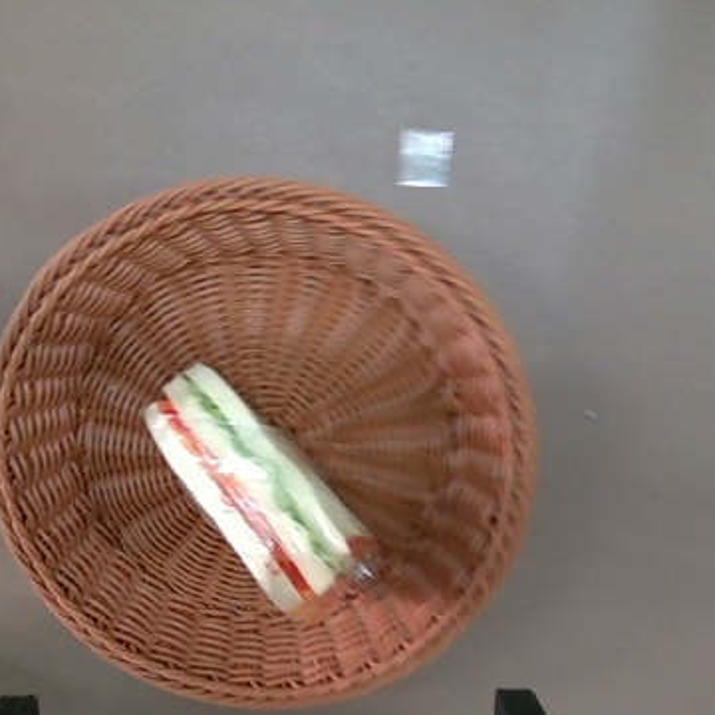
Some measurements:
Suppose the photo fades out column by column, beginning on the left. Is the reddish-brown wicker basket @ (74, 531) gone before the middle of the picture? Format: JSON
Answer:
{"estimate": "yes"}
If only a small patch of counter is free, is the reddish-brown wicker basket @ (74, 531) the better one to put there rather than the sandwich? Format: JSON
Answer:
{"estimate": "no"}
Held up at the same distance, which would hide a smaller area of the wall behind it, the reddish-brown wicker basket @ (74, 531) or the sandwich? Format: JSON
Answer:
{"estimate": "the sandwich"}
